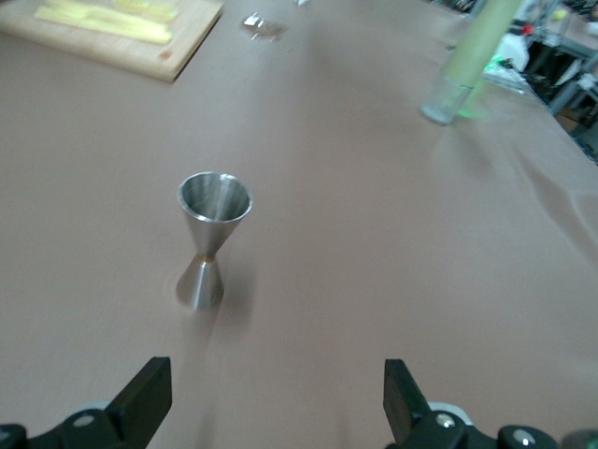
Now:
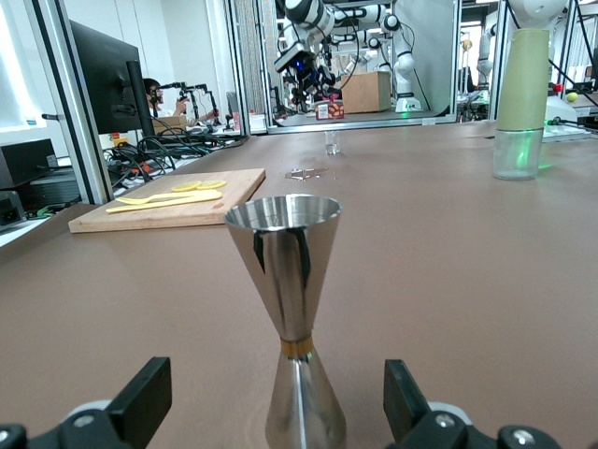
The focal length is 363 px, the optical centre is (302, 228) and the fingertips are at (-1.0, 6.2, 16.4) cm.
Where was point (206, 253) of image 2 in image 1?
[148, 116]
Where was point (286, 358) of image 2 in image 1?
[197, 262]
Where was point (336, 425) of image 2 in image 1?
[218, 294]
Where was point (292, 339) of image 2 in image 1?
[206, 254]
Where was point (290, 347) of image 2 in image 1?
[201, 257]
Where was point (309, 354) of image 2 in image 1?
[212, 263]
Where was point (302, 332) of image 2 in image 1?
[210, 253]
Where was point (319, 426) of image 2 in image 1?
[207, 296]
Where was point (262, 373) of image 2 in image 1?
[179, 249]
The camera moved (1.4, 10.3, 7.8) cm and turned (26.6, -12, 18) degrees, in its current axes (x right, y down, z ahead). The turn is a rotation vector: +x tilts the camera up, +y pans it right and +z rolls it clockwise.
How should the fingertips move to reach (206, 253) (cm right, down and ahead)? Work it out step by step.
Same point in image 1: (148, 116)
Lens distortion: small
Corrected for the turn = (148, 116) rotated by (-26.6, 12, -18) degrees = (233, 326)
Shift in y = 326 - 253 = 73 px
Pixels from centre = 326 - 228 = 98 px
Depth = (focal length * move down - pixels from centre * move ahead) / shift = (363 * 10.3 - 98 * 7.8) / 73 = (3738.9 - 764.4) / 73 = 2974.5 / 73 = 40.7 cm
Right of the camera = (x - centre x) * depth / focal length = (206 - 302) * 40.7 / 363 = -10.8 cm
Down from the camera = (y - centre y) * depth / focal length = (253 - 228) * 40.7 / 363 = 2.8 cm
From the fingertips = (right, down, depth) - fingertips = (-10.8, 2.8, 40.7) - (-1.0, 6.2, 16.4) = (-9.8, -3.4, 24.3) cm
Would the fingertips close on that exact spot? no
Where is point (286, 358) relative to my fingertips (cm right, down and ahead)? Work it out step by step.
Same point in image 1: (197, 262)
Lens distortion: small
Corrected for the turn = (197, 262) rotated by (-26.6, 12, -18) degrees = (311, 472)
Shift in y = 472 - 358 = 114 px
Pixels from centre = 472 - 228 = 244 px
Depth = (focal length * move down - pixels from centre * move ahead) / shift = (363 * 10.3 - 244 * 7.8) / 114 = (3738.9 - 1903.2) / 114 = 1835.7 / 114 = 16.1 cm
Right of the camera = (x - centre x) * depth / focal length = (286 - 302) * 16.1 / 363 = -0.7 cm
Down from the camera = (y - centre y) * depth / focal length = (358 - 228) * 16.1 / 363 = 5.8 cm
From the fingertips = (right, down, depth) - fingertips = (-0.7, 5.8, 16.1) - (-1.0, 6.2, 16.4) = (0.3, -0.4, -0.3) cm
Would the fingertips close on that exact spot? yes
